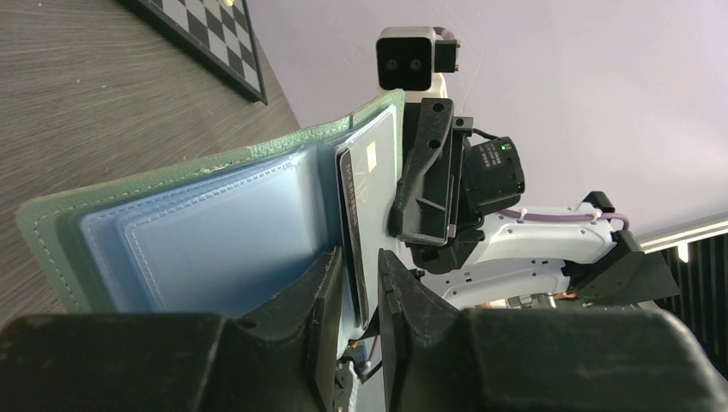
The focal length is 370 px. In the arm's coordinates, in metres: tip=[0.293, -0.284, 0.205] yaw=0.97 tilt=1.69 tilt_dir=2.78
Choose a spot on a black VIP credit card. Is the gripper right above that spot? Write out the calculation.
Black VIP credit card: pixel (347, 188)
Where the gripper would land: (31, 373)
Error right in the image: about -0.022 m (measured in the arm's xy plane; from this camera angle, the point appears right of the landing spot)
Error up in the image: about 0.013 m
Image right, in the arm's axes = (cos(yaw), sin(yaw)) = (cos(0.97), sin(0.97)) = (0.565, 0.825)
Image up, in the arm's axes = (-sin(yaw), cos(yaw)) = (-0.825, 0.565)
Move = error right * image right + error up * image up = -0.022 * (0.565, 0.825) + 0.013 * (-0.825, 0.565) = (-0.023, -0.011) m
Target = tip + move = (0.293, -0.284) + (-0.023, -0.011) = (0.270, -0.295) m
Distance to move = sqrt((-0.023)^2 + (-0.011)^2) = 0.025 m
Lined up (within 0.02 m)? 0.025 >= 0.02, so no
